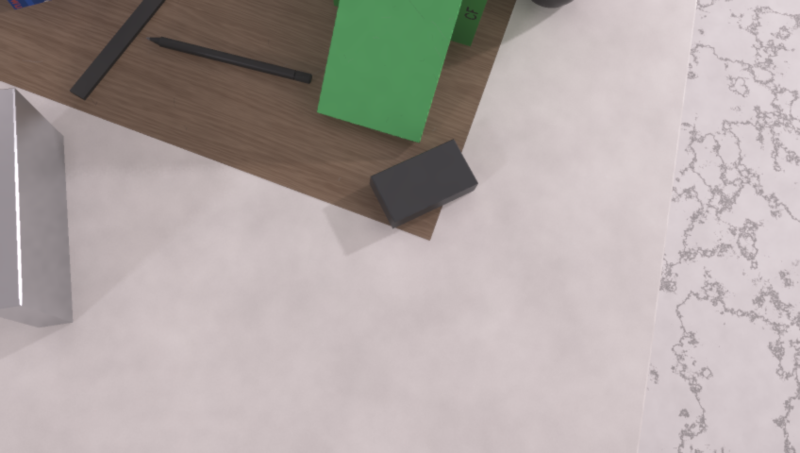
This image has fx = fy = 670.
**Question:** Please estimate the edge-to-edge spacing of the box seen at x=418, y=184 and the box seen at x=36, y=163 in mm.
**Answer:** ~217 mm

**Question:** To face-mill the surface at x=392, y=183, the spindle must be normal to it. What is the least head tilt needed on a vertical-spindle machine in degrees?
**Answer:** ~0 deg

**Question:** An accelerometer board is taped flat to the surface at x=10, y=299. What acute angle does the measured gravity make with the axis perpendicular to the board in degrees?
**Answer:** ~0 deg

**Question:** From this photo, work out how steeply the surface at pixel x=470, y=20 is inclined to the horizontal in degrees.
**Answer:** ~90 deg

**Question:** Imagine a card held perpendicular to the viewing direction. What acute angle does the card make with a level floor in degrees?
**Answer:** ~16 deg

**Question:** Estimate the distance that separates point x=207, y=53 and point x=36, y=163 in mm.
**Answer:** ~149 mm

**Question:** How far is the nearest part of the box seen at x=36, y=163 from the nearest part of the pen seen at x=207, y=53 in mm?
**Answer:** ~97 mm

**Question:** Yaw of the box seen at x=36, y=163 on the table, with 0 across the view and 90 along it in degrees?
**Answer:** ~80 deg

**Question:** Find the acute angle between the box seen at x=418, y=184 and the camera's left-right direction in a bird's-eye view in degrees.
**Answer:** ~27 deg

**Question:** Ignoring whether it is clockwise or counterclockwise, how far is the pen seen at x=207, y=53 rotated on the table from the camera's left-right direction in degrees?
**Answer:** ~13 deg

